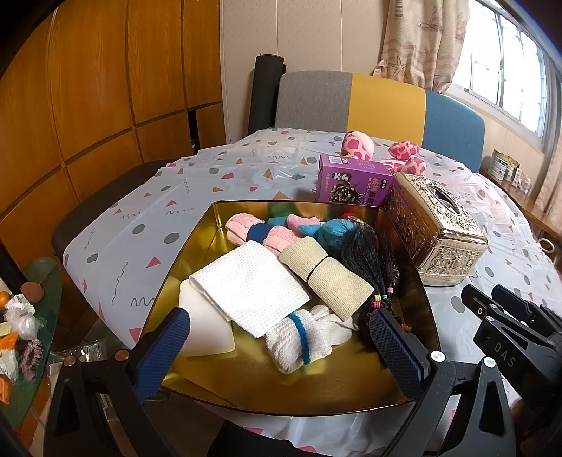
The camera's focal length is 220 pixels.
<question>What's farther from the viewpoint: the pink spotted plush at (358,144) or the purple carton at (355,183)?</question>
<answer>The pink spotted plush.</answer>
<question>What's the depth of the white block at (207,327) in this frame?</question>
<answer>Approx. 19.8 centimeters.</answer>
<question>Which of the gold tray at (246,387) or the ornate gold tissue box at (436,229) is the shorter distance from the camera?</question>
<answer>The gold tray.</answer>
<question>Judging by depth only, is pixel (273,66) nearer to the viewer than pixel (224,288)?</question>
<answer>No.</answer>
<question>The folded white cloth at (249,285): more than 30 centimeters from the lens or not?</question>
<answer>No.</answer>
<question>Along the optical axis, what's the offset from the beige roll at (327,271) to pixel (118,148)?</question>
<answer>Approx. 45.1 centimeters.</answer>
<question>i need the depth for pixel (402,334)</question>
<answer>Approx. 7.8 centimeters.</answer>
